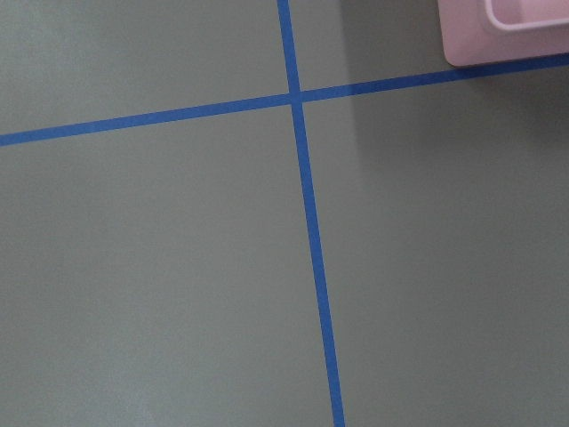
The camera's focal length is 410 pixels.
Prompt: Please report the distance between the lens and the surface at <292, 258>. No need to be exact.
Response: 0.38m.

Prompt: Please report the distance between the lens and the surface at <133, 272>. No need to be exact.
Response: 0.38m.

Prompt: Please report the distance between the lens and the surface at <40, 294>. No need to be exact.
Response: 0.38m.

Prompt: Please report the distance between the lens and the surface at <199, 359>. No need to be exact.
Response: 0.38m.

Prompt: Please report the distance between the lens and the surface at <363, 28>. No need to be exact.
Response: 0.37m.

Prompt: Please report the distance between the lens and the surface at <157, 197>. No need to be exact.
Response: 0.38m.

